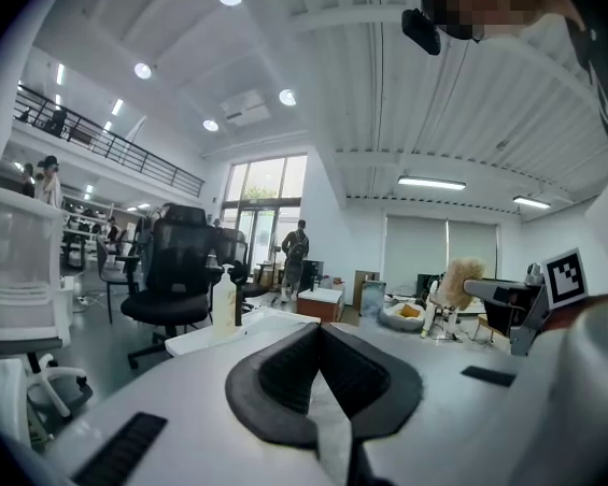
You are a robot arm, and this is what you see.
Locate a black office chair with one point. column 177, row 270
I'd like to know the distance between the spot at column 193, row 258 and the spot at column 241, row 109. roughly 530 cm
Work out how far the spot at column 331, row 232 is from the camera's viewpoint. roughly 432 cm
